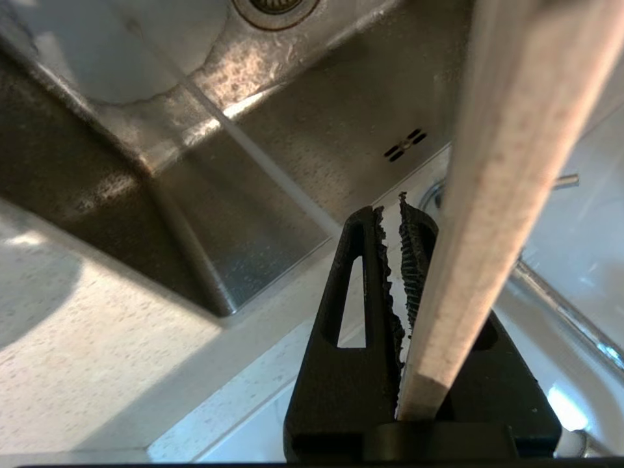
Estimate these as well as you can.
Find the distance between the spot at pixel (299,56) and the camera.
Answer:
The depth is 48.5 centimeters.
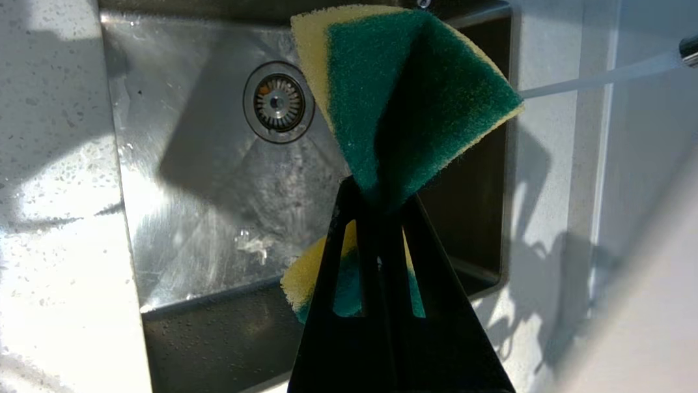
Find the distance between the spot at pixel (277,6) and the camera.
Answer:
The depth is 53.8 centimeters.
